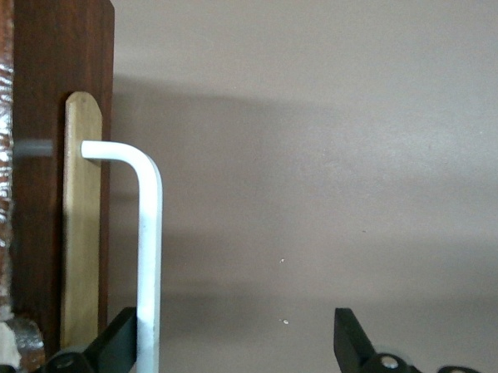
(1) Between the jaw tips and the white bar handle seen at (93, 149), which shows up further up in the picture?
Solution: The white bar handle seen at (93, 149).
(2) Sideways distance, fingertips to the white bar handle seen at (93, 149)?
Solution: 6.2 cm to the left.
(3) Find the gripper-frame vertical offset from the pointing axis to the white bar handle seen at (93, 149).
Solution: 8.7 cm up.
